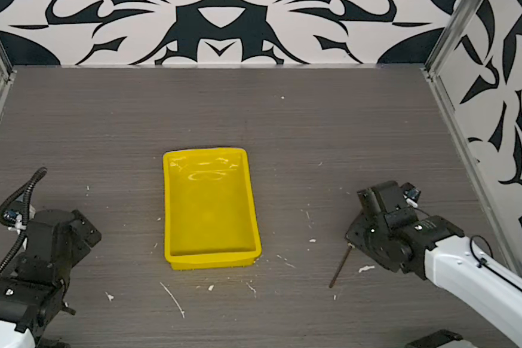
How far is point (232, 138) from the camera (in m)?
1.096
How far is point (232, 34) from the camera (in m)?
1.197
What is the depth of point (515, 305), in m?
0.488
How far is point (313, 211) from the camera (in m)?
0.964
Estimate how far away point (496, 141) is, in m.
1.029
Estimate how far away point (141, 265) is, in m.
0.894
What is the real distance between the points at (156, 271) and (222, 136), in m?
0.361
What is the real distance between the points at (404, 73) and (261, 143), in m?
0.474
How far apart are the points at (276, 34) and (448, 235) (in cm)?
72.6
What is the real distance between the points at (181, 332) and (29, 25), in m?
0.836
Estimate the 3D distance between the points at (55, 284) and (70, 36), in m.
0.746
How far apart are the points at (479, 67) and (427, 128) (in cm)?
18.3
